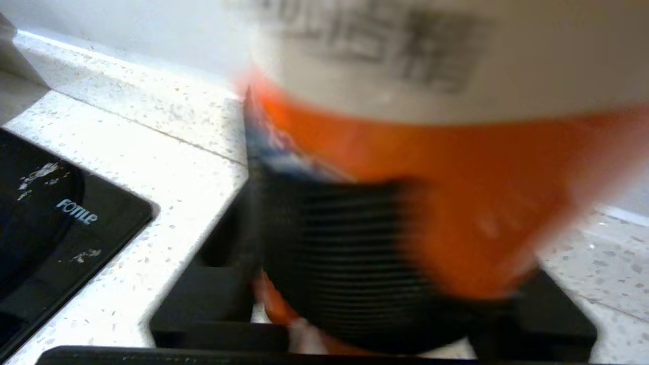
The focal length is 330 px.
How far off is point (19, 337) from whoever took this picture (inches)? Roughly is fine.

6 in

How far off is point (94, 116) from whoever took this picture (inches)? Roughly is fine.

10 in

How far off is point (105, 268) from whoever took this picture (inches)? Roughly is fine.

7 in

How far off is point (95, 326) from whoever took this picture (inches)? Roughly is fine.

6 in

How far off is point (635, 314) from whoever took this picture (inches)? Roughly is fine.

6 in

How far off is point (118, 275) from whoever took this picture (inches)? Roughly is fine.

7 in

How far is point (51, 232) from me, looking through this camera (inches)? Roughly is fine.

7 in

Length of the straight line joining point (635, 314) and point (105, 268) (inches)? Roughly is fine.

10 in

